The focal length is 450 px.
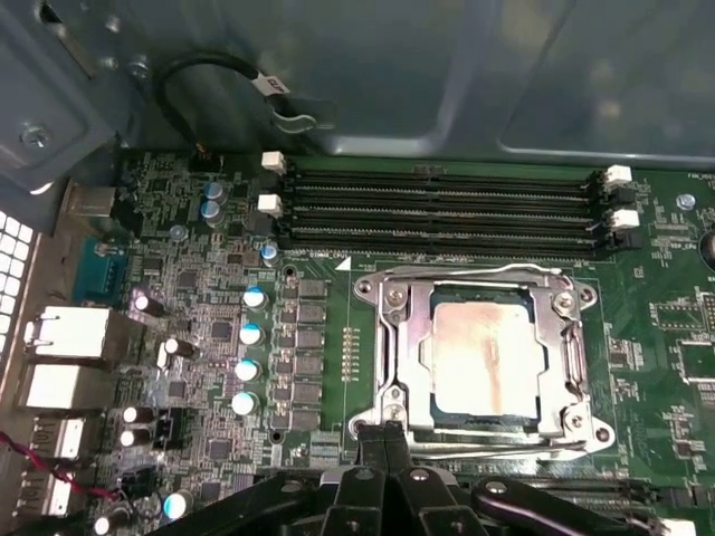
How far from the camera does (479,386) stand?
0.168 metres

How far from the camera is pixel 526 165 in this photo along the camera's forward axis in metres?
0.203

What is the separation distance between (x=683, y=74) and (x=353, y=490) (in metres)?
0.172

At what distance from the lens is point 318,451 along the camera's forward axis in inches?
6.59

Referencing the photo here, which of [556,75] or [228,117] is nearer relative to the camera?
[556,75]

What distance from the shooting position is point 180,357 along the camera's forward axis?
0.581 ft

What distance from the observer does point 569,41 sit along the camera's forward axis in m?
0.141

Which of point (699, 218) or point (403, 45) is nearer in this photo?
point (403, 45)

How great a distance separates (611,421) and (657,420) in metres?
0.019

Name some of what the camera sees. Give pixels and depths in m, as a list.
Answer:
- cpu cover [392, 347]: 0.175 m

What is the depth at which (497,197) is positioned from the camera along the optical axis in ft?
0.651

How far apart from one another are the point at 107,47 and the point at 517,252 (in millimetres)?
169

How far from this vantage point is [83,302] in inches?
6.86

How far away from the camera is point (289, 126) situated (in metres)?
0.187

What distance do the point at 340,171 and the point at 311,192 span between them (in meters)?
0.017

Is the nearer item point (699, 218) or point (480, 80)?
point (480, 80)

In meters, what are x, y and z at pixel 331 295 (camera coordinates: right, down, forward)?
(-0.010, 0.009, 0.185)

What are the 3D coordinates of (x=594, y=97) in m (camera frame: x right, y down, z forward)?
(0.090, -0.066, 0.165)
